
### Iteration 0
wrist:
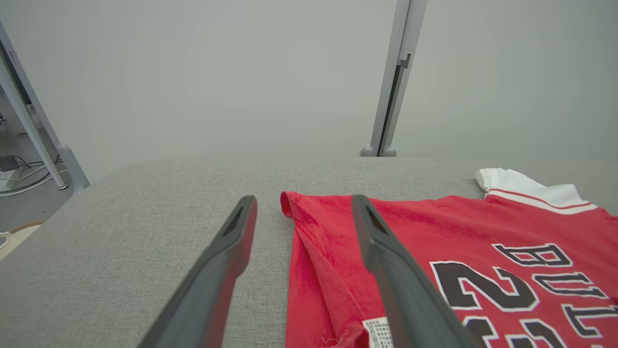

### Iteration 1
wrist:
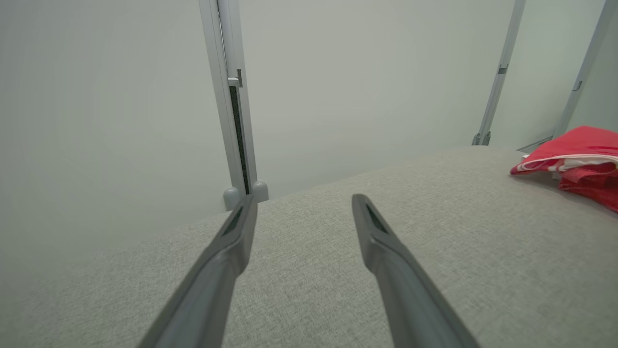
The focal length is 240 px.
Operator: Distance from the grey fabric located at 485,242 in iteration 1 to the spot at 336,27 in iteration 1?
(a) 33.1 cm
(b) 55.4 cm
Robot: (b)
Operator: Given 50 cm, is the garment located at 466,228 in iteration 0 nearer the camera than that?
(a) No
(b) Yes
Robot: (b)
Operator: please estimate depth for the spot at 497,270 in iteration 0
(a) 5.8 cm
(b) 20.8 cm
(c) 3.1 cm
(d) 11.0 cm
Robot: (b)
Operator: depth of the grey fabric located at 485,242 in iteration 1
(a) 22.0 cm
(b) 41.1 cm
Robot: (a)
